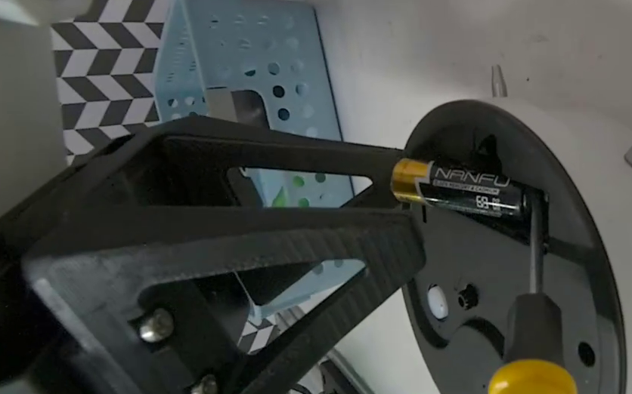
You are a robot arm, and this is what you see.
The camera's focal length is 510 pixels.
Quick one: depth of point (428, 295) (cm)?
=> Approx. 17.4 cm.
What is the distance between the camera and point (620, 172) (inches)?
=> Approx. 4.9 in.
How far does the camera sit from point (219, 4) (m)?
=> Approx. 0.332 m.
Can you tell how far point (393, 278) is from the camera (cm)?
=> Approx. 13.5 cm.
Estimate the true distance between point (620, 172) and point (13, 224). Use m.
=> Approx. 0.154 m.
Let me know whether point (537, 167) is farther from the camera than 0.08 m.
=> Yes.
